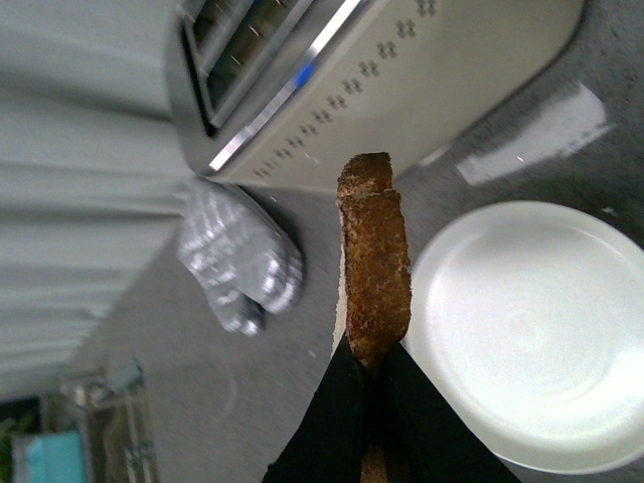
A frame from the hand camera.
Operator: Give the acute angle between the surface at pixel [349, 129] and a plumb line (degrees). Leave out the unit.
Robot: 1
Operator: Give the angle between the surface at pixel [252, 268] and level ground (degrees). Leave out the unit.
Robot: 8
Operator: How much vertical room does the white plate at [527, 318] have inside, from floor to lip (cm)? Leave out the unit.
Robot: 1.4
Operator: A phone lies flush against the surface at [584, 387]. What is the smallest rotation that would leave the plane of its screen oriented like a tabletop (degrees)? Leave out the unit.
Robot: 1
